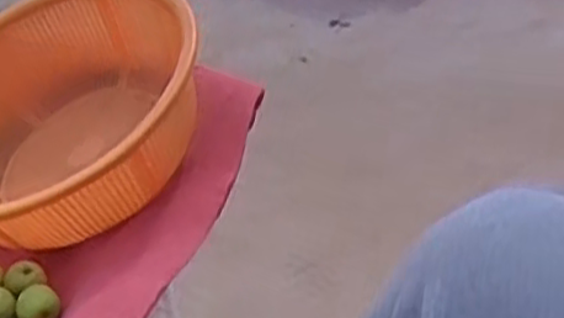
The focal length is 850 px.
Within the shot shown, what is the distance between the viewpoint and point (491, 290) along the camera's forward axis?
0.467 meters

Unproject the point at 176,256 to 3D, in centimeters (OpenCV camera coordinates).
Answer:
(-6.9, 6.4, 55.9)

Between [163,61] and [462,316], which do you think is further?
[163,61]

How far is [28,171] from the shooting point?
2.327ft

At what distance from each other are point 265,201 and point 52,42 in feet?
1.597

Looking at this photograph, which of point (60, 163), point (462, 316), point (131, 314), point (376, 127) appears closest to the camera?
point (462, 316)

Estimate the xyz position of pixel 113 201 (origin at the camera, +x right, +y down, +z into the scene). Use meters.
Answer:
(-0.120, 0.031, 0.605)

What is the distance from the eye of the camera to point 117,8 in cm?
69.0

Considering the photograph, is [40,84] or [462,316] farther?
[40,84]

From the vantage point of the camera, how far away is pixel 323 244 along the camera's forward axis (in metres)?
1.193

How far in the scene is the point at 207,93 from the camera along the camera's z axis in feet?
2.218

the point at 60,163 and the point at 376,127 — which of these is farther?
the point at 376,127

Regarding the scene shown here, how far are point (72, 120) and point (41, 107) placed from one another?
2.02 inches

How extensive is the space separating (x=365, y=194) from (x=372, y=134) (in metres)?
0.147

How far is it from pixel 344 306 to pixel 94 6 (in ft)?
1.906

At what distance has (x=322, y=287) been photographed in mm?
1120

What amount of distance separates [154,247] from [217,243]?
0.522 m

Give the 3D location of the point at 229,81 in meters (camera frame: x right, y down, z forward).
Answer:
(-0.043, -0.063, 0.692)

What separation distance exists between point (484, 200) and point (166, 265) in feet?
0.670

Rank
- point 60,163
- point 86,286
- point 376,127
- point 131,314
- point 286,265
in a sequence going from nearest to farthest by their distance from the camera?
point 131,314 → point 86,286 → point 60,163 → point 286,265 → point 376,127

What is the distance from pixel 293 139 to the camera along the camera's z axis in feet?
4.759

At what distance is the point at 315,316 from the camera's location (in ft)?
3.684

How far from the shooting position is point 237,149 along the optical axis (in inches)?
25.79
